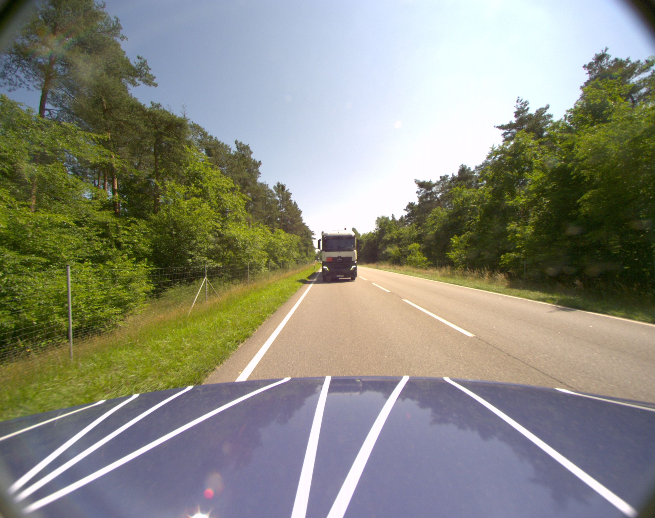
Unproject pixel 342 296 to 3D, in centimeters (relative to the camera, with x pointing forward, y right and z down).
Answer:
(1010, 60, 154)

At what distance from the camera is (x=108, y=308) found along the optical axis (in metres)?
7.44

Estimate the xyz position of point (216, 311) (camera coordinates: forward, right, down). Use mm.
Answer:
(7518, -3676, 1617)

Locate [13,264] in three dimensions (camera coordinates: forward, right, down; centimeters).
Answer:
(608, -833, 8)

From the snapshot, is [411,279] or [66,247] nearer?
[66,247]

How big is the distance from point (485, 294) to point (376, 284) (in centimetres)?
574

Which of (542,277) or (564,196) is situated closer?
(564,196)

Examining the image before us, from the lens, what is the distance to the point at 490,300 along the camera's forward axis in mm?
8345

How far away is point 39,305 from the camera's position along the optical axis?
659 centimetres

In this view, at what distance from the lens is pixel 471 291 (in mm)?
10576

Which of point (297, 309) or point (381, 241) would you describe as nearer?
point (297, 309)

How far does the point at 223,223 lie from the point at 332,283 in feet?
36.8

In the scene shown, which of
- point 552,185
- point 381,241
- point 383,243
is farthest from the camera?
point 381,241

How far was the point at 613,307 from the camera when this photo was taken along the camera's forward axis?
701 centimetres

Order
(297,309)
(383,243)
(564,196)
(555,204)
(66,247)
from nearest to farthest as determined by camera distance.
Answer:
1. (297,309)
2. (66,247)
3. (564,196)
4. (555,204)
5. (383,243)

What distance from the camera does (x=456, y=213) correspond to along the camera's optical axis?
27.6 meters

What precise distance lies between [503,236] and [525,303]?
1558 cm

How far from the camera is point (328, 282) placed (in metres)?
16.6

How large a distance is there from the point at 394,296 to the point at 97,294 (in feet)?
34.5

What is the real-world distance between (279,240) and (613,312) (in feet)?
86.0

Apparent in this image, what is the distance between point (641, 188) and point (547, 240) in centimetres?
479

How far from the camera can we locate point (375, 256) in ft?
229

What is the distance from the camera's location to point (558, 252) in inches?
481
